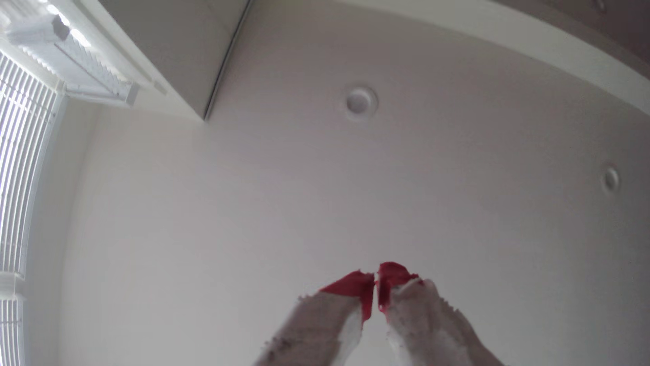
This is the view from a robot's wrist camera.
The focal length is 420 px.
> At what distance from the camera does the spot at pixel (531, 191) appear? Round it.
21 inches.
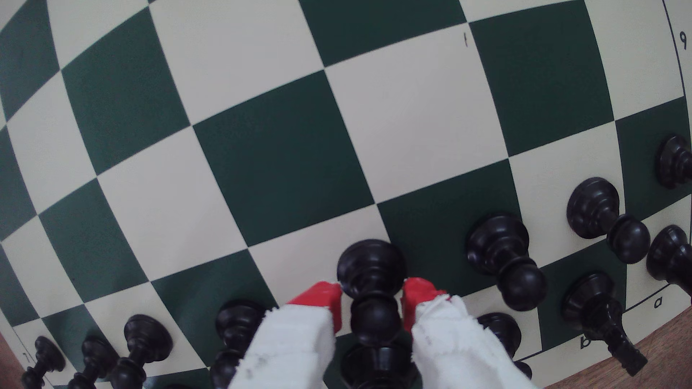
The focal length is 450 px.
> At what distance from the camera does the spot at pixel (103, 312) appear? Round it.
5 inches.
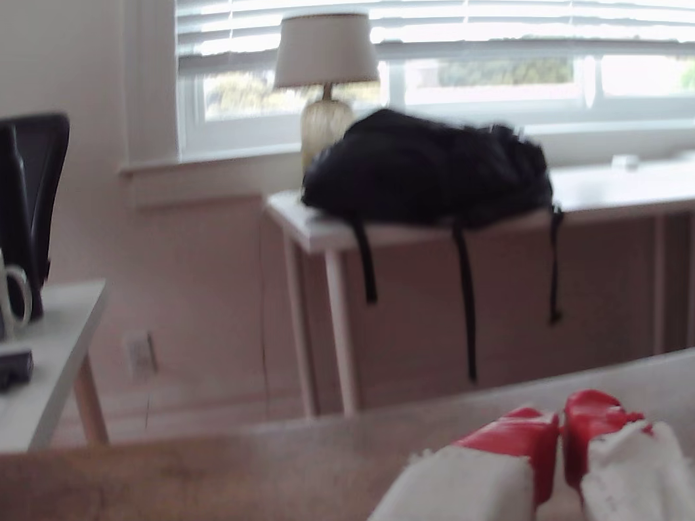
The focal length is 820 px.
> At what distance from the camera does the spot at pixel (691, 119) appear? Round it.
79 inches.
